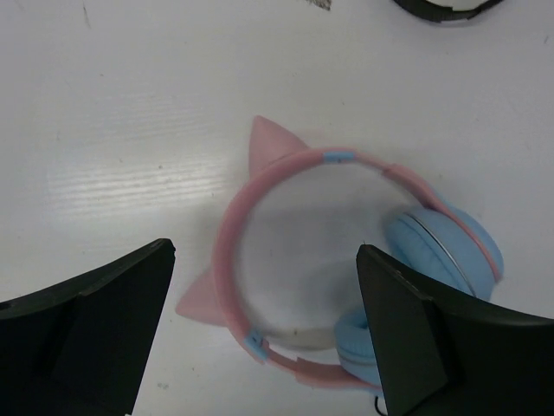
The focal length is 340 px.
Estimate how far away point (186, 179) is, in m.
0.267
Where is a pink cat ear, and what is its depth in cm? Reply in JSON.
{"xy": [272, 142], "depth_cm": 27.2}
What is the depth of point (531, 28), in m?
0.287
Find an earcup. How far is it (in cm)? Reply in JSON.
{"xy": [355, 346], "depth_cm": 23.3}
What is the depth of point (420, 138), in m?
0.284
